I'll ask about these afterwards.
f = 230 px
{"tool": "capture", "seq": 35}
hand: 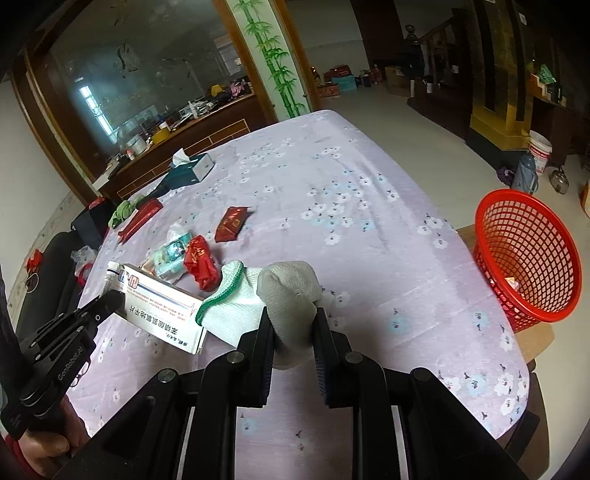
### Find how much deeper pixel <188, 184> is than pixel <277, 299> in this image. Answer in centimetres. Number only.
48.8

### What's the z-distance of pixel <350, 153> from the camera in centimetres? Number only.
42.8

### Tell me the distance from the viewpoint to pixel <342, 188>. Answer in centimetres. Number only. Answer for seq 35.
36.7

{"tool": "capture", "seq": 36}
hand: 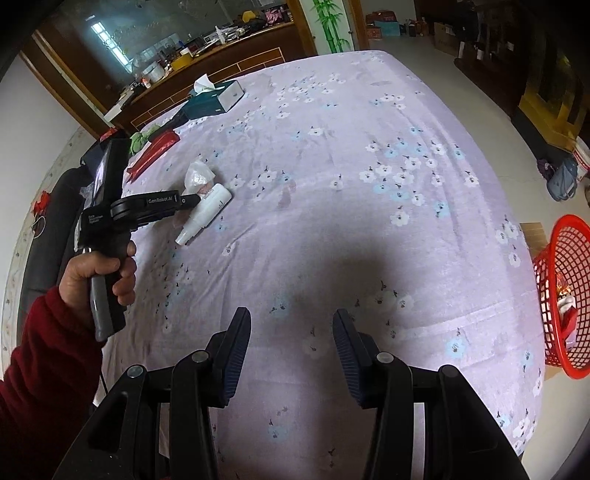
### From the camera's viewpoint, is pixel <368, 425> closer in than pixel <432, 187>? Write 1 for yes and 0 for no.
1

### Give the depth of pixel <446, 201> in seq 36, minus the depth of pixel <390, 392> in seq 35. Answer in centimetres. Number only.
14.8

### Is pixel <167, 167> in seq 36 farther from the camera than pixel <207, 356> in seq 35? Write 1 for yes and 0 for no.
1

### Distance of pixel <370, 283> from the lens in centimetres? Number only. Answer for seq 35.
24.6

